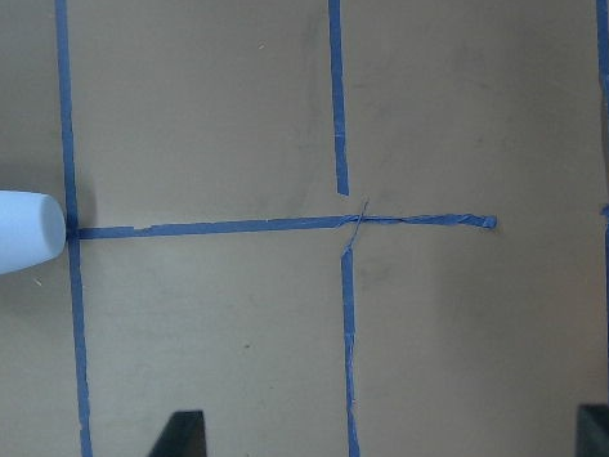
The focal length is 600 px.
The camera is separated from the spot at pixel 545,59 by 0.515 metres.
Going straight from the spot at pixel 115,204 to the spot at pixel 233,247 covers 0.114 metres.
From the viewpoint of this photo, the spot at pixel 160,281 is 0.553 metres away.
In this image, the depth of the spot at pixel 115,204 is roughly 0.550 metres.
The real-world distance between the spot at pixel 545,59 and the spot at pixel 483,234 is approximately 0.166 metres.
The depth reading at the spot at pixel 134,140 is 0.544 metres.
